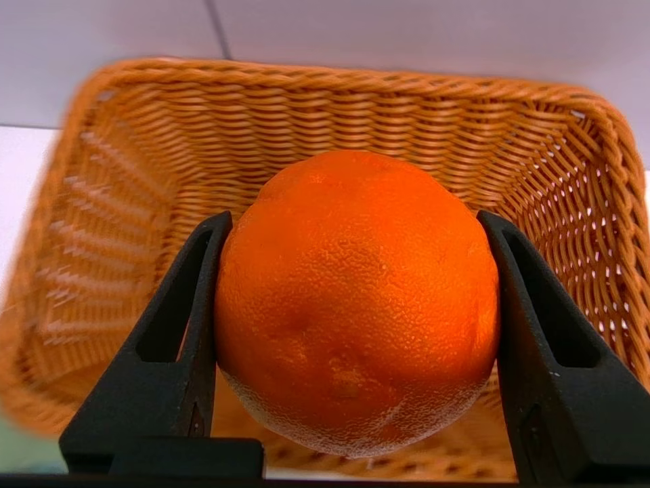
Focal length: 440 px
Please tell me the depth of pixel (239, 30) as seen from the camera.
around 9.1 in
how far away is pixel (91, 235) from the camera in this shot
around 9.6 in
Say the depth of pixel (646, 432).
around 2.8 in
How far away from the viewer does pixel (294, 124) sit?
around 10.6 in
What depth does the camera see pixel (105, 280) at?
around 9.9 in
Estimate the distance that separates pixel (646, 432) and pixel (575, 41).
around 8.4 in
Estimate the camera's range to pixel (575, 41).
around 8.8 in
